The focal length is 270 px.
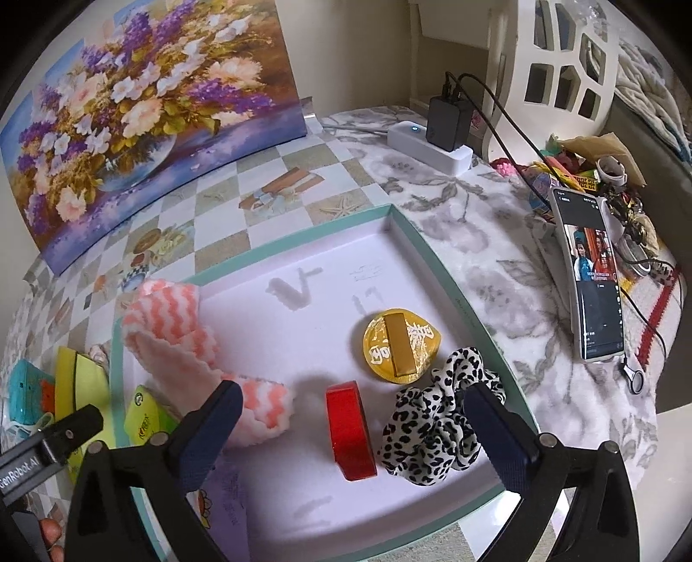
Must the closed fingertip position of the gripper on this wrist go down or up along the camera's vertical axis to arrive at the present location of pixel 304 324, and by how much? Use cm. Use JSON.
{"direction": "up", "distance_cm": 2.1}

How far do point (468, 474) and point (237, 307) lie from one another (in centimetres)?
22.2

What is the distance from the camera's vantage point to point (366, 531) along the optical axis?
0.416ft

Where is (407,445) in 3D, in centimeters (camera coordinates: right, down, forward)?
(2.9, 7.1, 11.9)

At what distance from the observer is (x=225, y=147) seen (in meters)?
0.325

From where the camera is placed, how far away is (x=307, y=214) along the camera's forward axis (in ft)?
0.871

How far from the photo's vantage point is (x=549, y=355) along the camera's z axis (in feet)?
0.570

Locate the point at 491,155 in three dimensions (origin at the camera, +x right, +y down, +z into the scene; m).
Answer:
(0.201, -0.212, 0.297)

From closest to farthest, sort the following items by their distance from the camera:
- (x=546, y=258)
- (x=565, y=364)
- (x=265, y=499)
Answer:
1. (x=265, y=499)
2. (x=565, y=364)
3. (x=546, y=258)

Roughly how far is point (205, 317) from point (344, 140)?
0.313 meters

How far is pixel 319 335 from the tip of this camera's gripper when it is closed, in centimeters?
7.3

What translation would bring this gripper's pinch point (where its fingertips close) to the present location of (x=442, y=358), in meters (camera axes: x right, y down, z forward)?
(0.065, 0.003, 0.052)

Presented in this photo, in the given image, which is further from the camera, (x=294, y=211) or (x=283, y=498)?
(x=294, y=211)

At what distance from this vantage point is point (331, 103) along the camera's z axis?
1.299 ft

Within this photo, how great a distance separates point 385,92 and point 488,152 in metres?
0.277

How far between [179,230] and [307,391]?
263mm

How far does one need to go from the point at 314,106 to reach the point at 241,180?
0.226 meters

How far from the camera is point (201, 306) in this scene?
21.6cm

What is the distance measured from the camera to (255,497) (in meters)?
0.140

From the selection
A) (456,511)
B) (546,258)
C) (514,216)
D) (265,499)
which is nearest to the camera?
(456,511)

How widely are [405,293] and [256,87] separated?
0.373 m

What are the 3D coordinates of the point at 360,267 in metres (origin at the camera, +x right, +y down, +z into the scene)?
(0.008, -0.031, 0.224)

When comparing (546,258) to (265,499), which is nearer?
(265,499)

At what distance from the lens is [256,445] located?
0.523ft

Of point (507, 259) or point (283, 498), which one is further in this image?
point (507, 259)

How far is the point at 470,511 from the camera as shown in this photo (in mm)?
108

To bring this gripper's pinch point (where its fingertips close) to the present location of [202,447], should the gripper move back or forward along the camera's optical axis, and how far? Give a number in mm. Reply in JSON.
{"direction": "back", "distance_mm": 61}
